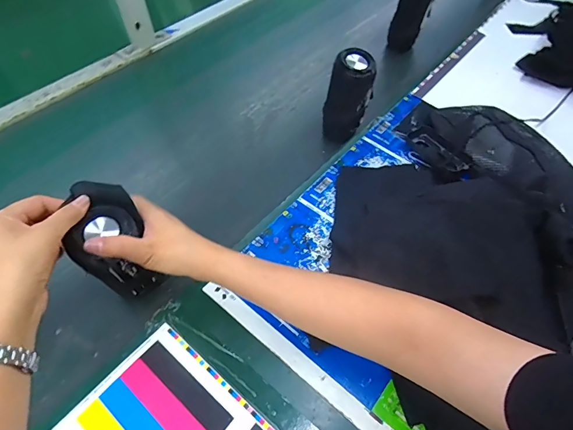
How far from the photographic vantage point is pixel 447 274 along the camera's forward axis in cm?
42.7

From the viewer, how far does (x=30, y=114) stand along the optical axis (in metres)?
0.670

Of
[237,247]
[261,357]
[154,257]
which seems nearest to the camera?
[154,257]

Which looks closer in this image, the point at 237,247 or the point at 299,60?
the point at 237,247

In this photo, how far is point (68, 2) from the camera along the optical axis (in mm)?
915

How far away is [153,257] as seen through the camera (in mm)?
380

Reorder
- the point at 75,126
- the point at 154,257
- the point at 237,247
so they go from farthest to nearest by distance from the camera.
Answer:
the point at 75,126
the point at 237,247
the point at 154,257

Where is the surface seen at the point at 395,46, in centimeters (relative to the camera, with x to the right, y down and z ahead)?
(23.7, -36.4, 79.0)

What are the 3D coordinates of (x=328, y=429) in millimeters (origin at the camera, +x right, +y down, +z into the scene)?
(43, 223, 380)

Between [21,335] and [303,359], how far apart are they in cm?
27.4

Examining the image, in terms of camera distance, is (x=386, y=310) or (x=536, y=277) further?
(x=536, y=277)

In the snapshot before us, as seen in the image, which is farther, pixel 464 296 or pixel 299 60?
pixel 299 60

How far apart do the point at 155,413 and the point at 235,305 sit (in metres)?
0.140

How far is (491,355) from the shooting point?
27.8cm

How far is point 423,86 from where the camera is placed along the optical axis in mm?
705

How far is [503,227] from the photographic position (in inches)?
17.56

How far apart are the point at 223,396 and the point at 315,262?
0.646 ft

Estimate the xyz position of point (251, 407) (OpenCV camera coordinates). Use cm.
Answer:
(-3.8, 20.6, 39.0)

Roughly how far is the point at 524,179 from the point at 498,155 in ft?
0.203

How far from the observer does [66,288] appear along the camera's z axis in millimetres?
474

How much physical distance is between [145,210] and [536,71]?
78.2 cm

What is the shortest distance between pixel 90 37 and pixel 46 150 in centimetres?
45.1

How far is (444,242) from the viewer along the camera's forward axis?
44.4 centimetres
